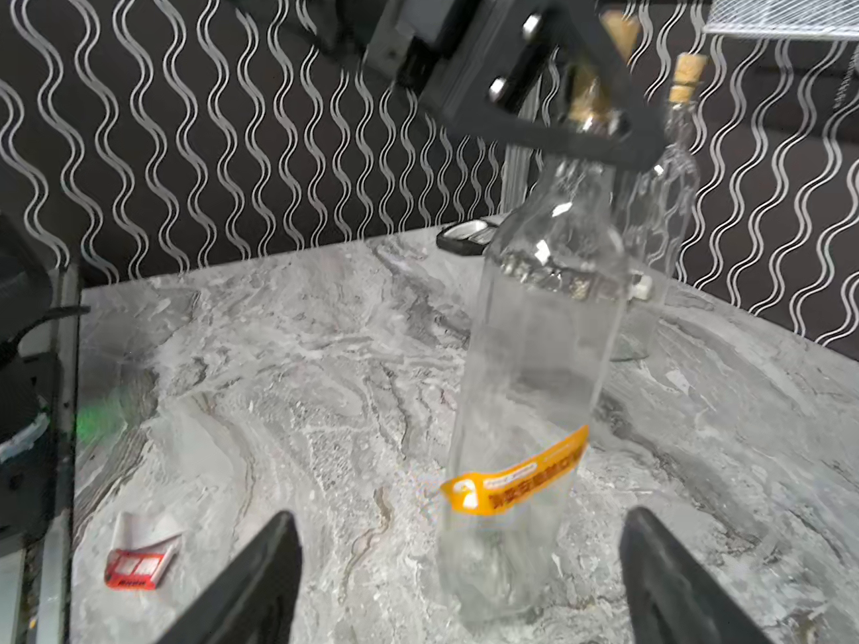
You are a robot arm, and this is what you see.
**Question:** Need the left-right offset of the orange label seen at x=481, y=495 wrt the fingertips.
**Answer:** 7 mm right

**Question:** In gripper-forward terms, how far away is the orange label seen at x=481, y=495 from the tips?
**Answer:** 81 mm

